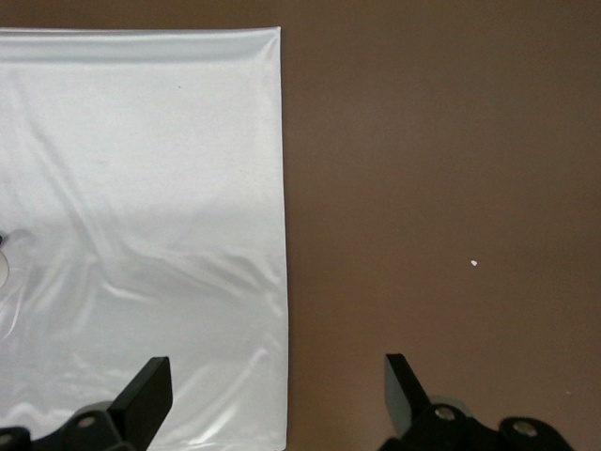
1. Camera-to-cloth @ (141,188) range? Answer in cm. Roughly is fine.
Looks like 55 centimetres.
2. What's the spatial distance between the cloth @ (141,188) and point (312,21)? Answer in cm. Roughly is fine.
About 35 centimetres apart.
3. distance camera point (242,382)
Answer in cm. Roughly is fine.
Looks like 61 centimetres.
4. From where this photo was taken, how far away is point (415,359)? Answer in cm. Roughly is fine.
Maybe 61 centimetres.
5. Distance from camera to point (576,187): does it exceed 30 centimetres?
yep
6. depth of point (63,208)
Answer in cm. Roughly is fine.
Looks like 55 centimetres.
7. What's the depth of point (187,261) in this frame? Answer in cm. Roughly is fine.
About 57 centimetres from the camera.
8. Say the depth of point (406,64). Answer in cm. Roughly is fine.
Roughly 53 centimetres.
